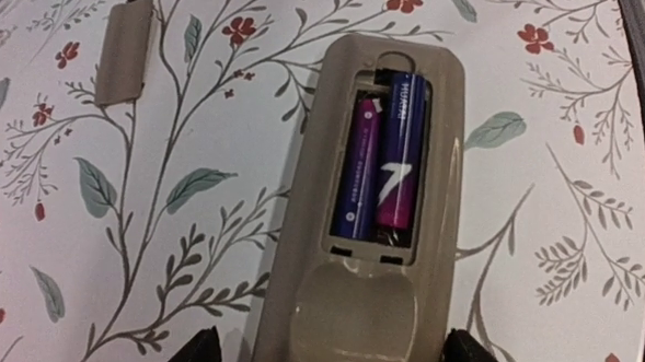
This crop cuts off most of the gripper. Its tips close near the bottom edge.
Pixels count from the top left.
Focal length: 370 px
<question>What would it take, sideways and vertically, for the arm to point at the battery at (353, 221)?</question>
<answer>Right by 0.5 centimetres / up by 3.3 centimetres</answer>
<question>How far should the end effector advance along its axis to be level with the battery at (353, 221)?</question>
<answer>About 1.6 centimetres</answer>
